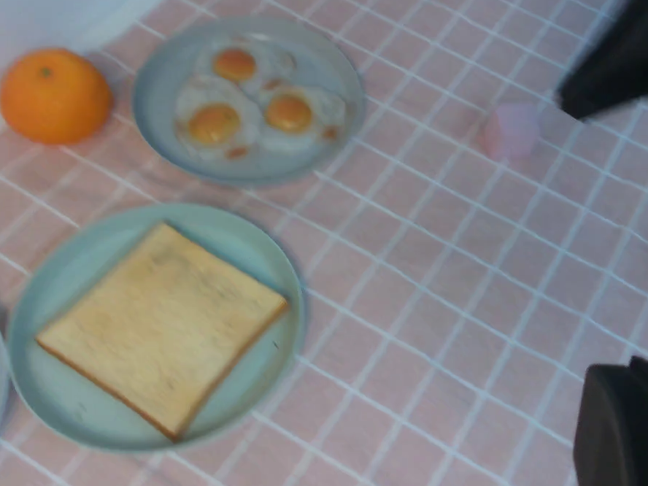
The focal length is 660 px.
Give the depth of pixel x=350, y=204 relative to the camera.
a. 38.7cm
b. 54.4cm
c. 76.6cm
b.
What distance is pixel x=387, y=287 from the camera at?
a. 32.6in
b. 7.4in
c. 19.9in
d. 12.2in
c.
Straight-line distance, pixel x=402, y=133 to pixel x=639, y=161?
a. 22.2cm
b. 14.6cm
a.
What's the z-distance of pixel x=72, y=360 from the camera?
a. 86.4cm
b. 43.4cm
b.
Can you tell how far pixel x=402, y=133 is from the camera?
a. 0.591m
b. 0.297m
a.
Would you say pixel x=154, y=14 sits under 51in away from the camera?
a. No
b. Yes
b.
